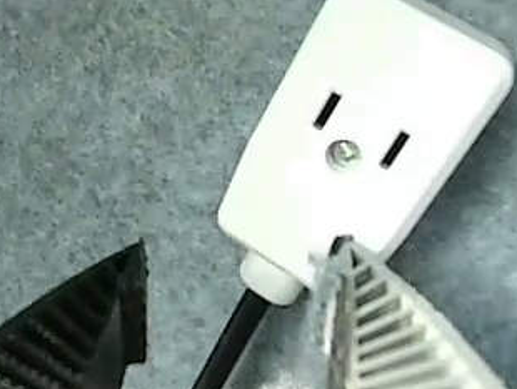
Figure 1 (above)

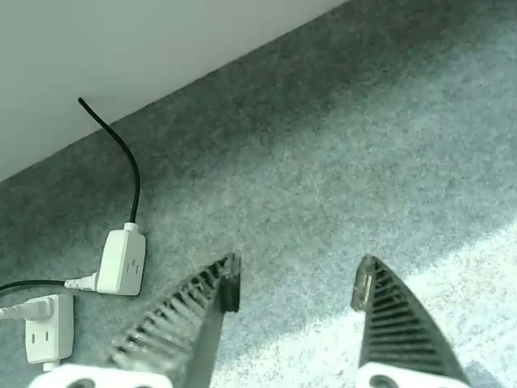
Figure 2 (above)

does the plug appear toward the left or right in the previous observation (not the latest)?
right

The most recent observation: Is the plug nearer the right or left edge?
left

